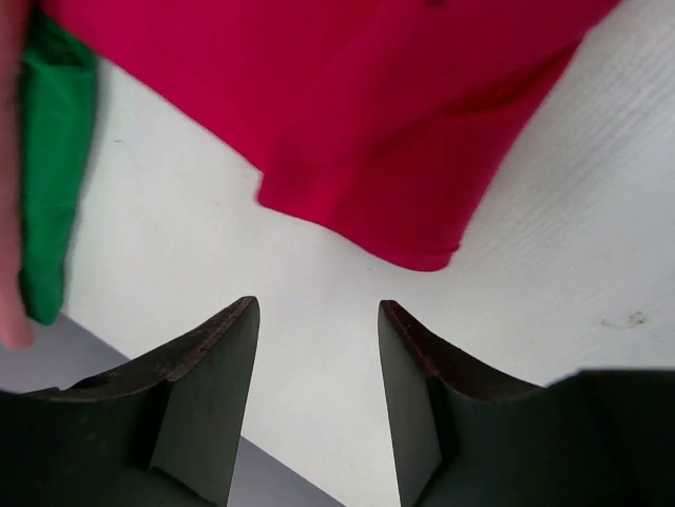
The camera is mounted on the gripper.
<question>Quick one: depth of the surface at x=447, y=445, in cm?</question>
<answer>around 6.7 centimeters</answer>
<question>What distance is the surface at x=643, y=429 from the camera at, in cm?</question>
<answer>around 3.2 centimeters</answer>
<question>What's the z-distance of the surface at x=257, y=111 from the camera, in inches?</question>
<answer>around 7.3 inches</answer>
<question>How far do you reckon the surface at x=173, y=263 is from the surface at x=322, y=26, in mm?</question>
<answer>around 173 millimeters</answer>
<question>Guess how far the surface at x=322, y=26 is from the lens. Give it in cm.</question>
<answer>around 15.5 centimeters</answer>
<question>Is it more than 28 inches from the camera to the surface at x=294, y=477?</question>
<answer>nope</answer>
